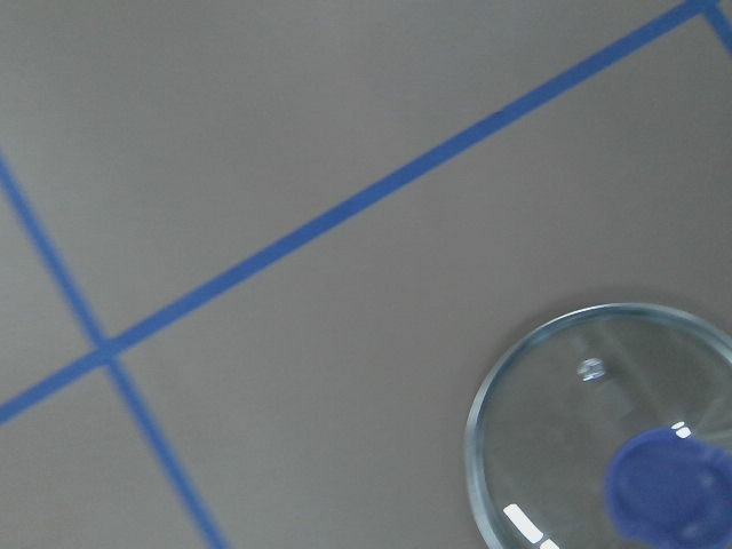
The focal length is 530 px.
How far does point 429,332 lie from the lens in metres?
0.307

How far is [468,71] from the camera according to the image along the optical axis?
0.310 metres

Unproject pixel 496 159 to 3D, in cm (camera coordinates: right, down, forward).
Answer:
(7.6, -6.8, 30.8)

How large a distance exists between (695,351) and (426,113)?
204 mm

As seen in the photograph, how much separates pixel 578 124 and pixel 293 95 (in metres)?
0.167

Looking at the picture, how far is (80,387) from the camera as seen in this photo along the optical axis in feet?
1.032

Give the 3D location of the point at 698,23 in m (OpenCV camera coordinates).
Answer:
(0.193, -0.147, 0.306)

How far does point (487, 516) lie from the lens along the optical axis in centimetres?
30.1

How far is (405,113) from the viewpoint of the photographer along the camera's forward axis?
1.020ft

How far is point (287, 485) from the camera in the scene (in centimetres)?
30.8

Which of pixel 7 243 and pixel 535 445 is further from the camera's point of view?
pixel 7 243

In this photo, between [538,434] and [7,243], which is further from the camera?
[7,243]

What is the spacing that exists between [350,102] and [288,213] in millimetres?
75

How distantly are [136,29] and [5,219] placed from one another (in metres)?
0.139

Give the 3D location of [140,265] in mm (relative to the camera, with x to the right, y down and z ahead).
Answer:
(-134, -6, 315)

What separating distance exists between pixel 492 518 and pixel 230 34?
0.321m

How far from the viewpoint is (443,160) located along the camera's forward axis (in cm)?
30.9

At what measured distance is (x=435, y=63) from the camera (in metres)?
0.311

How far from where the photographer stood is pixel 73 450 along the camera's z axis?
0.314 meters

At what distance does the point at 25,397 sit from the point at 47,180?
131 millimetres
